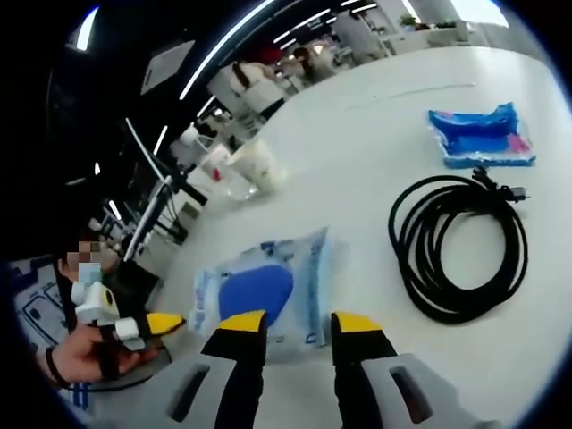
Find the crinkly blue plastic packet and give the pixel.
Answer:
(483, 136)

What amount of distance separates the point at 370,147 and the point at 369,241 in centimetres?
14.4

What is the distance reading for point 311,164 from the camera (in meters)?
0.28

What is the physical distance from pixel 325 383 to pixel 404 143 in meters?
0.26

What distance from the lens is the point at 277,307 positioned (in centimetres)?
15.3

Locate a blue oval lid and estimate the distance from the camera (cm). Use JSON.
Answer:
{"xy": [264, 290], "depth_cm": 17.4}

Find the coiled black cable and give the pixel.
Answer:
(460,246)

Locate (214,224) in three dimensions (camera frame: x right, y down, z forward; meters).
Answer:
(-0.176, 0.004, 0.391)

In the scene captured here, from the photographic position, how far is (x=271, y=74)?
5.240 feet

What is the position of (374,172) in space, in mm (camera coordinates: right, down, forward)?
(89, -56, 194)

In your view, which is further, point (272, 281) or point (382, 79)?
point (382, 79)

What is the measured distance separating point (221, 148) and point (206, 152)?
0.088 feet

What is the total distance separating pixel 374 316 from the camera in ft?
0.37

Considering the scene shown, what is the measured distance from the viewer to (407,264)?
109 millimetres

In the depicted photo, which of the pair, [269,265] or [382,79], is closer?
[269,265]

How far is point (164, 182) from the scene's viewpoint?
408mm

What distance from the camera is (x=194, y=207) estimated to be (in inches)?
66.59

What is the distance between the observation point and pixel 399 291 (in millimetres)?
112

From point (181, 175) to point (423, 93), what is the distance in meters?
0.72

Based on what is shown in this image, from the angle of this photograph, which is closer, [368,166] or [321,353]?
[321,353]
